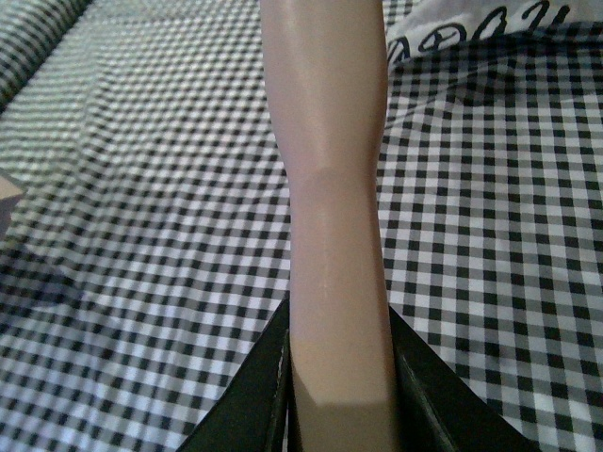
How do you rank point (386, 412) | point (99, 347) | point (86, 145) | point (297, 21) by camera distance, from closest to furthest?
point (386, 412) < point (297, 21) < point (99, 347) < point (86, 145)

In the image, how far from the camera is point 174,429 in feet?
0.994

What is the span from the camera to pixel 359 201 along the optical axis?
0.297 ft

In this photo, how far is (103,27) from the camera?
0.704 m

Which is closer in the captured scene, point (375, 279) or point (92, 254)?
point (375, 279)

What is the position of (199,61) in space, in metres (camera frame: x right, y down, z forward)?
(-0.158, -0.261, 0.577)

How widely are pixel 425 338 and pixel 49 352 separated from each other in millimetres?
352

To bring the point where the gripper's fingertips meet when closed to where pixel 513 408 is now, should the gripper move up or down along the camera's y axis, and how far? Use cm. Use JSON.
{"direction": "down", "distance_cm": 10.3}

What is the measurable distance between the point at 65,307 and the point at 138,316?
9.0 centimetres

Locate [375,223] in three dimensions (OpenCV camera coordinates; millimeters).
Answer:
(18, -2, 92)

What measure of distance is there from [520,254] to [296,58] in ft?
0.956

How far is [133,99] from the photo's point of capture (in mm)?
560

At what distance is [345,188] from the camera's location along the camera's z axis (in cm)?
9.1

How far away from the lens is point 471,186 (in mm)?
359

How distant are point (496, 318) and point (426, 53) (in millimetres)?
282

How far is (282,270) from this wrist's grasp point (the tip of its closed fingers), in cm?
25.7

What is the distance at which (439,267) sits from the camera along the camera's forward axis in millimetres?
325

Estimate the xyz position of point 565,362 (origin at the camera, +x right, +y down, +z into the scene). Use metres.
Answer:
(0.191, 0.095, 0.269)

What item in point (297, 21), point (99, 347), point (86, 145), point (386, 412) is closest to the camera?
point (386, 412)

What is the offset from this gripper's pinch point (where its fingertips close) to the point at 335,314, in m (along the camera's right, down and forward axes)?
(-0.001, -0.005, -0.022)

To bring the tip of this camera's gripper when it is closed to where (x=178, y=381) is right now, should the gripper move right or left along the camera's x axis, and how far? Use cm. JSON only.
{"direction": "left", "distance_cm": 11.4}

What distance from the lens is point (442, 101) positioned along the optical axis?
414 mm

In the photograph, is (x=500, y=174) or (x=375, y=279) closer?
(x=375, y=279)

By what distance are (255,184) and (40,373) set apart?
0.281 metres

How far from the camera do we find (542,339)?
0.916 ft

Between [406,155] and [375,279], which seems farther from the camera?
[406,155]

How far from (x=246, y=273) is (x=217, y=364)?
0.086 m
